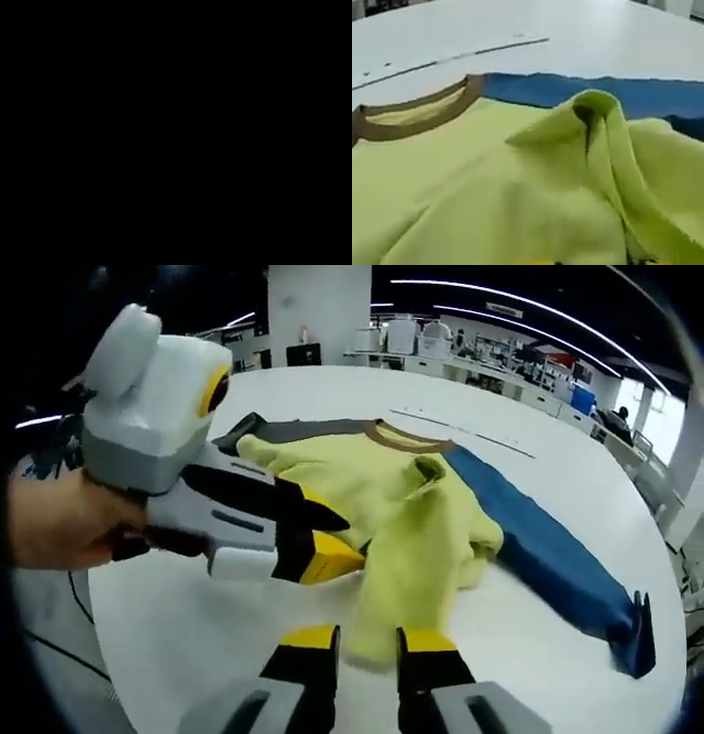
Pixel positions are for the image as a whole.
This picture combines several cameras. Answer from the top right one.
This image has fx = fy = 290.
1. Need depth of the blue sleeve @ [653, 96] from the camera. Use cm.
25.1 cm or so.
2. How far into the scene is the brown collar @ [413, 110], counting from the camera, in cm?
Approximately 24.7 cm.
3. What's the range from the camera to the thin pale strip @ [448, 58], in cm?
I'd estimate 36.6 cm.
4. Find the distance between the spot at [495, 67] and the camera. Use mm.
328 mm.
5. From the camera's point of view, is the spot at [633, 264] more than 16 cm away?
no
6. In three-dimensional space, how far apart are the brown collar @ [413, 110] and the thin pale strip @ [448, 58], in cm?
Roughly 14.1 cm in a straight line.
